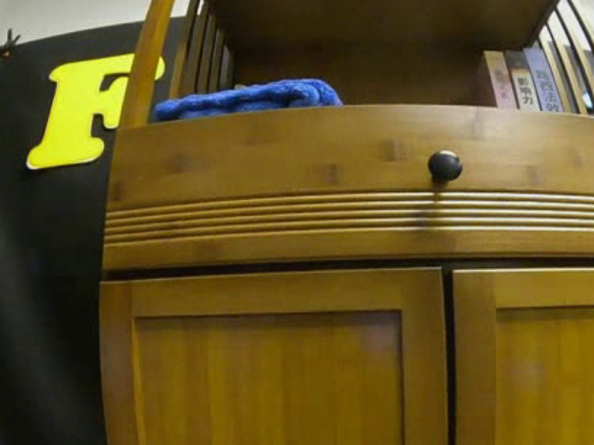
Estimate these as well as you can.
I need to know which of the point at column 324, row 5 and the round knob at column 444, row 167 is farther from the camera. the point at column 324, row 5
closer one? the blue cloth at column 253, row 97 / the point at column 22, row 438 the blue cloth at column 253, row 97
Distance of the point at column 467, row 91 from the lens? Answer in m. about 0.835 m
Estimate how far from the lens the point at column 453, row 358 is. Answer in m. about 0.336 m
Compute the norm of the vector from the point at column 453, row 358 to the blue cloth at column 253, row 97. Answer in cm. about 34.2 cm
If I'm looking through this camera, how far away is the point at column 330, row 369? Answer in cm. about 33.8 cm
